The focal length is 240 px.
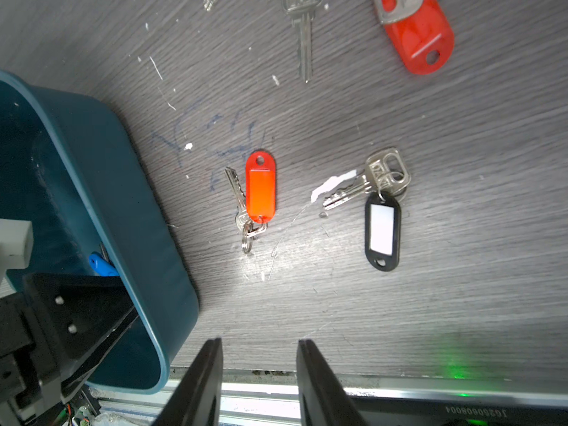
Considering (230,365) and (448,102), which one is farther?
(230,365)

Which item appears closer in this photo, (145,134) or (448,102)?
(448,102)

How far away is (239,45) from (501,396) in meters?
0.280

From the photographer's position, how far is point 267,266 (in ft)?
0.654

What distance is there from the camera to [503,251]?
0.146 metres

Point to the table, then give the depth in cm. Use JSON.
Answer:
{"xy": [451, 295], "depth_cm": 16.2}

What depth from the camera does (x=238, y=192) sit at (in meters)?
0.185

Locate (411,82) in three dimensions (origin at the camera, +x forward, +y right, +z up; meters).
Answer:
(0.133, 0.067, 0.065)

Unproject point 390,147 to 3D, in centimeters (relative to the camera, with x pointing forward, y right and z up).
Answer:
(14.5, 6.2, 3.6)

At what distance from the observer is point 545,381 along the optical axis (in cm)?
16.2

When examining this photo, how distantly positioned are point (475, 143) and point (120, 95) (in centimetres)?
25.0

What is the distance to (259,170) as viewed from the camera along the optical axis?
0.558ft

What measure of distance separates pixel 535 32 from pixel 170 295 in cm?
25.6

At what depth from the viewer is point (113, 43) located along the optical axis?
0.582 ft

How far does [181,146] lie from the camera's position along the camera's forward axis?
18.8cm

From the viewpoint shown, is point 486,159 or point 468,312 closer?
point 486,159

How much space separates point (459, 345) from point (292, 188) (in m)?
0.151

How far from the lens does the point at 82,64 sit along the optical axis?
0.193 metres
